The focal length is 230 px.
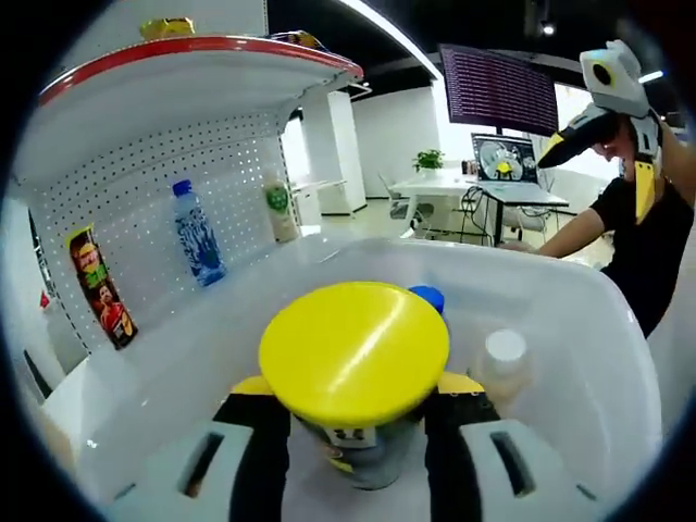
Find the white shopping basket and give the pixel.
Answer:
[609,326]

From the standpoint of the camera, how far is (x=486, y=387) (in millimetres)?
163

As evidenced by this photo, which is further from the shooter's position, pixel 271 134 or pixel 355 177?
pixel 355 177

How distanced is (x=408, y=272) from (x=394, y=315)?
6.94 inches

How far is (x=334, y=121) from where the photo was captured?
3.58 meters

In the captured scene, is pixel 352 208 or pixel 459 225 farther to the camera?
pixel 352 208

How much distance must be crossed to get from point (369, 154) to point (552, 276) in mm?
5070

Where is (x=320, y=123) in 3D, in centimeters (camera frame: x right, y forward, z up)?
(-66.9, 368.7, 264.9)

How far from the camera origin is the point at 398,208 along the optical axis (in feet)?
7.95

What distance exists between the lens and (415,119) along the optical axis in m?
3.83

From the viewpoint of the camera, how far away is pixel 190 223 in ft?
1.09

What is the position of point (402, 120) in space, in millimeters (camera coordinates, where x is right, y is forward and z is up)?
(963, 3960, 2957)

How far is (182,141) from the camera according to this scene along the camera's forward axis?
342 millimetres

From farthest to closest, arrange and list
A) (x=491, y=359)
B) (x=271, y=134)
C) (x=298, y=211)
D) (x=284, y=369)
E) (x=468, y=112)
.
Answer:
(x=298, y=211) → (x=468, y=112) → (x=271, y=134) → (x=491, y=359) → (x=284, y=369)

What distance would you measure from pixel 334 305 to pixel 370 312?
0.01 meters

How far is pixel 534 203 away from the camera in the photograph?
0.62m

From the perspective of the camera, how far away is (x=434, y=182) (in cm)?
218.2

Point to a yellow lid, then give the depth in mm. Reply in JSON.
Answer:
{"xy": [353, 352], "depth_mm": 70}

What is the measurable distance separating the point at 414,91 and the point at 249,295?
497.6 centimetres
